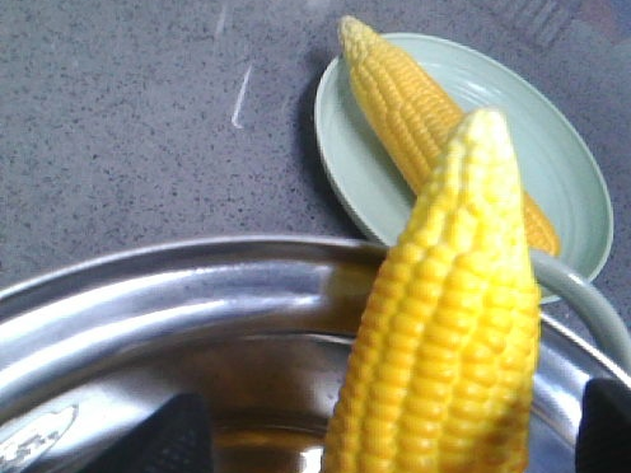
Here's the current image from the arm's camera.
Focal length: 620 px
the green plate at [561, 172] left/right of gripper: right
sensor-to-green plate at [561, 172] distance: 41.2 centimeters
